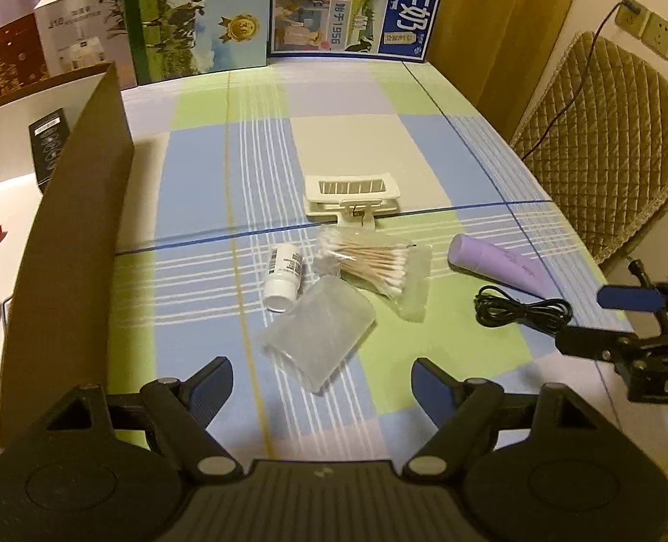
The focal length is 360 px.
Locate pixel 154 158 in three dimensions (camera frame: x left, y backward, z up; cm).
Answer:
(19.7, -34.8, 12.5)

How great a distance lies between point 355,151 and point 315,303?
201mm

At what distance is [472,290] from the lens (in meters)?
0.302

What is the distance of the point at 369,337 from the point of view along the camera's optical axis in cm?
26.5

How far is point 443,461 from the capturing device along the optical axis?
0.062 m

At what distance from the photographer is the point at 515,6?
580 mm

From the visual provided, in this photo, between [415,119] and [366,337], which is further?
[415,119]

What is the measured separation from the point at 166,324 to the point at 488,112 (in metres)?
0.945

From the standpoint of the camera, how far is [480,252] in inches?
11.59

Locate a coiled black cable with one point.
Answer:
(520, 309)

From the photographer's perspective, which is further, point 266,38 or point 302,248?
point 266,38

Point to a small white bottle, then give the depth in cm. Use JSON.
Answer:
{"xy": [283, 277], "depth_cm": 25.9}

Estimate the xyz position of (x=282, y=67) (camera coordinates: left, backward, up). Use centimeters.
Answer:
(7.9, -49.3, 31.8)

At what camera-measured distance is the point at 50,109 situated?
264mm

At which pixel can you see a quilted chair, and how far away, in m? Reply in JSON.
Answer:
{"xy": [611, 138], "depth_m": 0.581}

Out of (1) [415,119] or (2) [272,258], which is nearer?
(2) [272,258]

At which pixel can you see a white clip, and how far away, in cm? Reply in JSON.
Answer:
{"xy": [353, 195], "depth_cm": 31.0}

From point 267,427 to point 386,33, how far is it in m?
0.598

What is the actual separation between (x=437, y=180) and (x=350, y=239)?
6.12 inches

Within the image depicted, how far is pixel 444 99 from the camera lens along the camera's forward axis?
0.498 metres

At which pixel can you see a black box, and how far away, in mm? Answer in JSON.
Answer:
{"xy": [47, 147], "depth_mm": 231}

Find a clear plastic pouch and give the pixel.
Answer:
[320, 338]

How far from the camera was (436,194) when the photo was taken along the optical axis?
36.6 centimetres
